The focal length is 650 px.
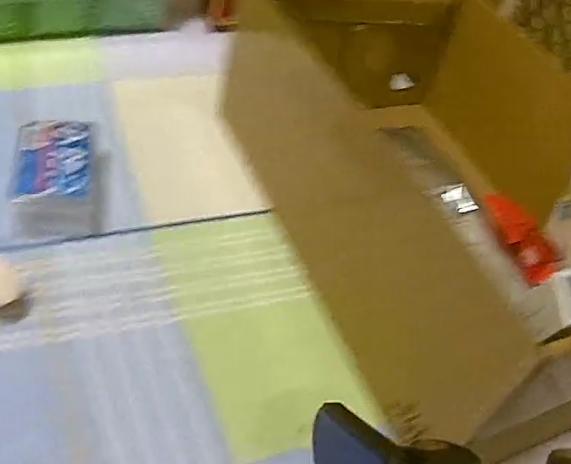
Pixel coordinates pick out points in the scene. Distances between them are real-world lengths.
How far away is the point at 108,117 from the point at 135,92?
0.133 ft

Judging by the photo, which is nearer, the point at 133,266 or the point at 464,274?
the point at 464,274

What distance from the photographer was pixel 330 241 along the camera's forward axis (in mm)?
368

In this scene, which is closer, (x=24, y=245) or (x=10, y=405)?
(x=10, y=405)

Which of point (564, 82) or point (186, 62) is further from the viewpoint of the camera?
point (186, 62)

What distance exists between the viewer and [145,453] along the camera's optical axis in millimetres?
292

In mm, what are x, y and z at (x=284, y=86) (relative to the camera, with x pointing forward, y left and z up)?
(382, -1, 85)

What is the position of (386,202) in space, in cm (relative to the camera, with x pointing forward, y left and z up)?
(31.5, -4.9, 1.4)

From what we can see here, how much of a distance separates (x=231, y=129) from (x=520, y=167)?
222 mm

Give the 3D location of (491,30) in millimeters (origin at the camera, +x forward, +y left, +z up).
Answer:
(474, -163, 153)

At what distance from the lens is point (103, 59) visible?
1.670 feet

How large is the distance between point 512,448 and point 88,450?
0.718 ft

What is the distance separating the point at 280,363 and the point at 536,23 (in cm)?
71.3

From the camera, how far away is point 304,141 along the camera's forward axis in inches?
14.75

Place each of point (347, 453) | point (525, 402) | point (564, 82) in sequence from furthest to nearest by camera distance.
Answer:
point (564, 82) > point (525, 402) > point (347, 453)

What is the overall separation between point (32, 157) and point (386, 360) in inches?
9.26

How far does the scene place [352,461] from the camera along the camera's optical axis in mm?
122

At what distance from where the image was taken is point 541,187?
1.530 feet

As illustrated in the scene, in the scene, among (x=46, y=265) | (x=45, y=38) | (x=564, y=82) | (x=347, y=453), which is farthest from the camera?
(x=45, y=38)

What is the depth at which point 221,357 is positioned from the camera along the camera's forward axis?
0.342 metres

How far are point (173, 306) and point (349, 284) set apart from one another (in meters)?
0.097

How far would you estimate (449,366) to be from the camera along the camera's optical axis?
0.945ft

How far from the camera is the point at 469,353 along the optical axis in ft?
0.902
